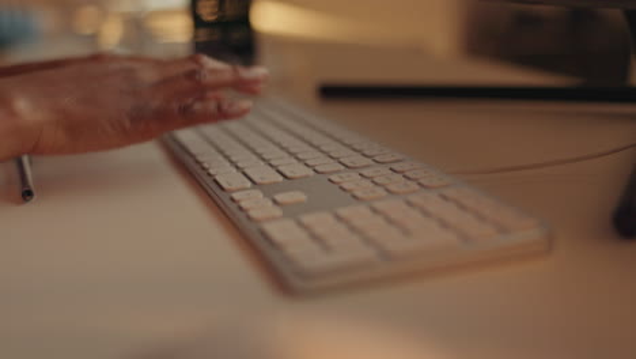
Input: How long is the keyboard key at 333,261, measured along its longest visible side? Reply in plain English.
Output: Taking its longest dimension, the keyboard key at 333,261 measures about 37 mm.
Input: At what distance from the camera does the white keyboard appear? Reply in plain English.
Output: The scene depth at the white keyboard is 420 mm.
